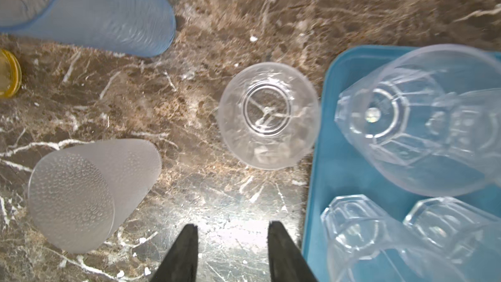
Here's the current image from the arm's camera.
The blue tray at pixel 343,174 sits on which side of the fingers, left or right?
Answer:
right
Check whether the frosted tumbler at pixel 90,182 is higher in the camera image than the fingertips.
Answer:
yes
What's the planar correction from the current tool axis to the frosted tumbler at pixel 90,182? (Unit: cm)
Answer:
10.7 cm to the left, 2.5 cm down
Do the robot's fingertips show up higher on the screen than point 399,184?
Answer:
no
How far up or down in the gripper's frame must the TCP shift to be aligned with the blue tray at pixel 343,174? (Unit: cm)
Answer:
6.3 cm down
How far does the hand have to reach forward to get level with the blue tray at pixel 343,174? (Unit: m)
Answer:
0.109 m
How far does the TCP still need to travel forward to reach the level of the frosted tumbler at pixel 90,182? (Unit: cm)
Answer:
5.6 cm
